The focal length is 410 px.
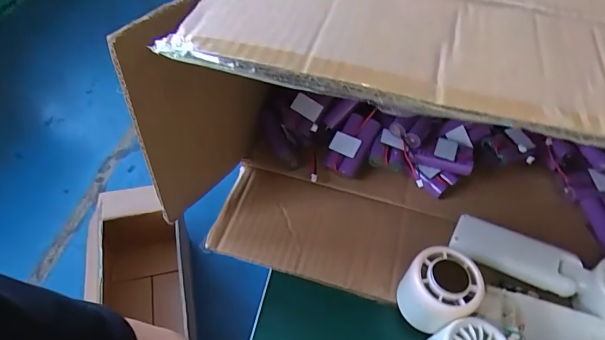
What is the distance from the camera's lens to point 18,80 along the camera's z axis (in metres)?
1.49

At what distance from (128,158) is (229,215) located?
1.04 metres

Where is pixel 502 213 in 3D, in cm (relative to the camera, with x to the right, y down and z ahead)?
(21.9, 4.8, 45.0)

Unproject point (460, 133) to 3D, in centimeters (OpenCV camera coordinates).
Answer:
(17.1, -3.9, 44.5)

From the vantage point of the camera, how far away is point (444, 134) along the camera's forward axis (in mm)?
440

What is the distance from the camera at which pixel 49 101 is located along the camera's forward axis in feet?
4.91

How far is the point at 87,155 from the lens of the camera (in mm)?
1357

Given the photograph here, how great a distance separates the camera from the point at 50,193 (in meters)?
1.24

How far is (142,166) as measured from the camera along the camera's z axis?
129.6cm

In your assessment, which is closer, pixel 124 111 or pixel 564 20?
pixel 564 20

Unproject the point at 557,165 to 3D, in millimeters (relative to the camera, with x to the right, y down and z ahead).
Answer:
(277, -5, 448)

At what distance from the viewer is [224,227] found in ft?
1.30

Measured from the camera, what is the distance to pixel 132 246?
1120 mm

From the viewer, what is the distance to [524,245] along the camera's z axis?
0.38 metres

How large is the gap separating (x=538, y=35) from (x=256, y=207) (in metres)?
0.28

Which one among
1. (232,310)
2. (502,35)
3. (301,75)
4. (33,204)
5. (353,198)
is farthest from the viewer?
(33,204)

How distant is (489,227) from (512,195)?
0.09 meters

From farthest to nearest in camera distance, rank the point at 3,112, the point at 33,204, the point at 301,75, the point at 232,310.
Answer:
the point at 3,112, the point at 33,204, the point at 232,310, the point at 301,75

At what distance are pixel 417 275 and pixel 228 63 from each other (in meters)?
0.22

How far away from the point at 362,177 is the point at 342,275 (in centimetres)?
11.4

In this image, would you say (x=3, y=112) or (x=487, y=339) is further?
(x=3, y=112)

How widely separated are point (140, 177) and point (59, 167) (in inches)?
10.31

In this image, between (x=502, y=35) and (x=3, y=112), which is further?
(x=3, y=112)
